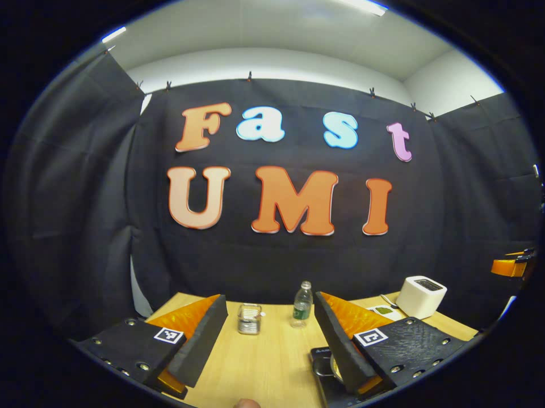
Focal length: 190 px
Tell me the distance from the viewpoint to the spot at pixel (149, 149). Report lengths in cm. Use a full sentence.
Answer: From the lens, the spot at pixel (149, 149) is about 80.8 cm away.
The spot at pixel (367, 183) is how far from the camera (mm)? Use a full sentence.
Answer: The spot at pixel (367, 183) is at a depth of 806 mm.
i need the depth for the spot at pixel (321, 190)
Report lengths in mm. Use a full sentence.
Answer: Looking through the camera, the spot at pixel (321, 190) is about 791 mm away.
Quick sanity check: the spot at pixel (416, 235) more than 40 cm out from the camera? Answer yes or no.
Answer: Yes.
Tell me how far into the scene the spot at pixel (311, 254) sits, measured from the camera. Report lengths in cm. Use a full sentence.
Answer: From the lens, the spot at pixel (311, 254) is about 79.2 cm away.
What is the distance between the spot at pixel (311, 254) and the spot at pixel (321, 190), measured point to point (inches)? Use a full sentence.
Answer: Measured in 3D, the distance from the spot at pixel (311, 254) to the spot at pixel (321, 190) is 13.3 in.
